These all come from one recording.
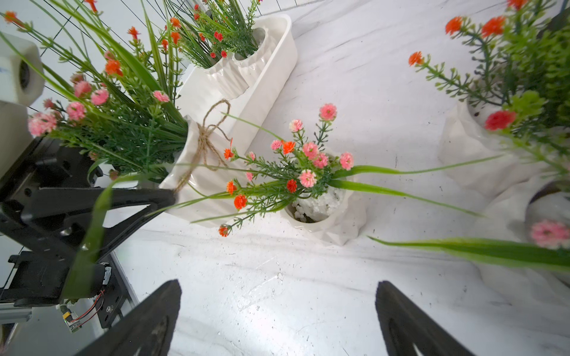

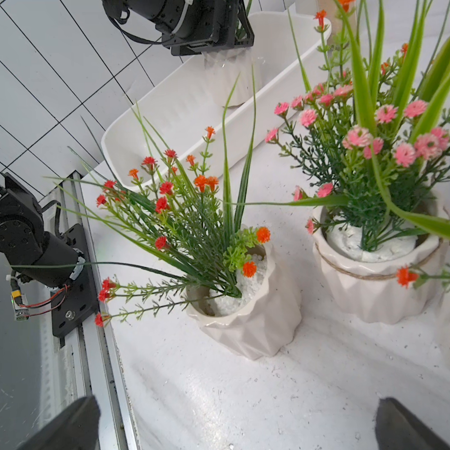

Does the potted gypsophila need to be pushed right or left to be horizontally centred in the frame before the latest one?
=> Left.
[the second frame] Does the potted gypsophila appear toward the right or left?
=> Right.
